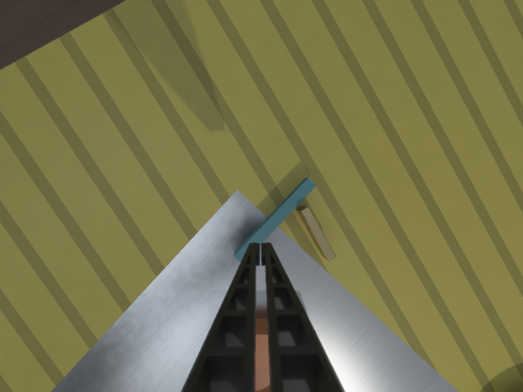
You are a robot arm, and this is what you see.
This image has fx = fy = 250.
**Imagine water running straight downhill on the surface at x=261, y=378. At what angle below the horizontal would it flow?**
~0°

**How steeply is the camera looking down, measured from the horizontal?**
~85°

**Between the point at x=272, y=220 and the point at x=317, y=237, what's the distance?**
~2 inches

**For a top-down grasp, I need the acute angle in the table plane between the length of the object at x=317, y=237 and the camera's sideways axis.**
~60°

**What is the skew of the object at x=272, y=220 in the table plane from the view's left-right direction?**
~46°

